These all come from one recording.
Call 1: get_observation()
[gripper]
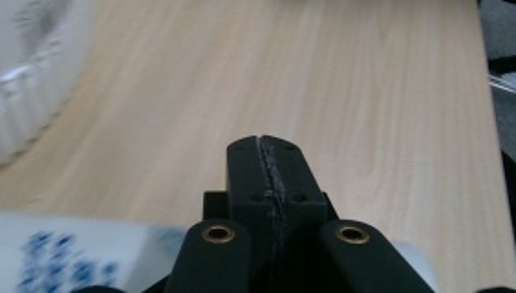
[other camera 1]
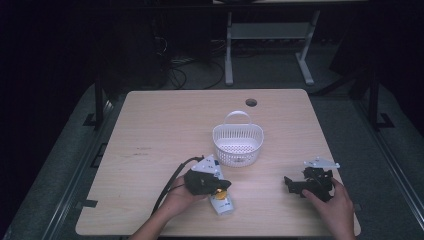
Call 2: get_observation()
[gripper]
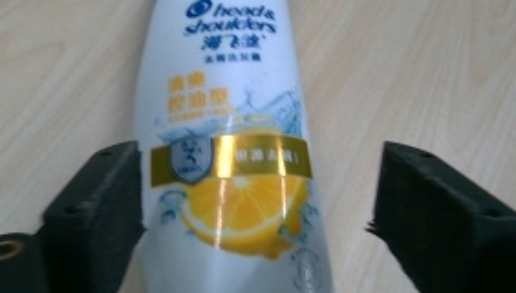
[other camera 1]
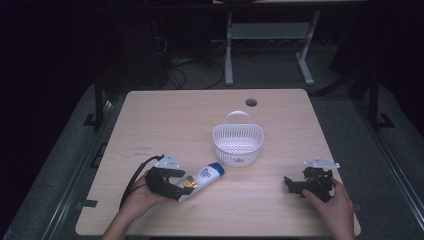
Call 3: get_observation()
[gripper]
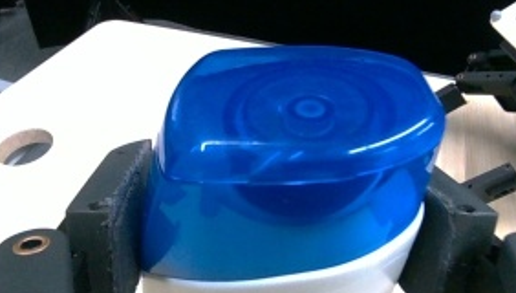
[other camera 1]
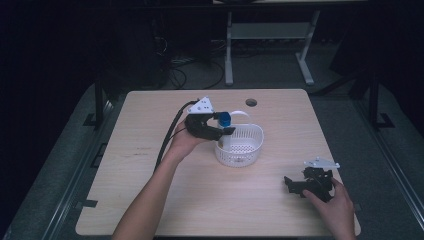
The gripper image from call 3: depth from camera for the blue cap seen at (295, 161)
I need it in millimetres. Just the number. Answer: 62
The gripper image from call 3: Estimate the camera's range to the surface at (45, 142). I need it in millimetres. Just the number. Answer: 356
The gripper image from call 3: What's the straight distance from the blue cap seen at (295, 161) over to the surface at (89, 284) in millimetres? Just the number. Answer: 44
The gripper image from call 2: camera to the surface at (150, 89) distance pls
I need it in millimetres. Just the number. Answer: 137
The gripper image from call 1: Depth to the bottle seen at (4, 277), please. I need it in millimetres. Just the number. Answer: 98
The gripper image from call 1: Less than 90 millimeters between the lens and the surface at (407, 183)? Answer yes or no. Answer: No
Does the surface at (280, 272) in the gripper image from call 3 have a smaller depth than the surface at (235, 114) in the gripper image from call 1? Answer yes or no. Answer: Yes
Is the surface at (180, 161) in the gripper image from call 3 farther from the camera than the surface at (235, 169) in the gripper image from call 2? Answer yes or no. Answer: No
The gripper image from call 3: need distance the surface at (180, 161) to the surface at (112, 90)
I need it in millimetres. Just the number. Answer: 367
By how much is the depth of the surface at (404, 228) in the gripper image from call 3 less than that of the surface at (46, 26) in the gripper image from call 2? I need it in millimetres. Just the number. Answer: 89
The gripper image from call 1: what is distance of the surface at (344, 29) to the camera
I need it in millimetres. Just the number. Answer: 247
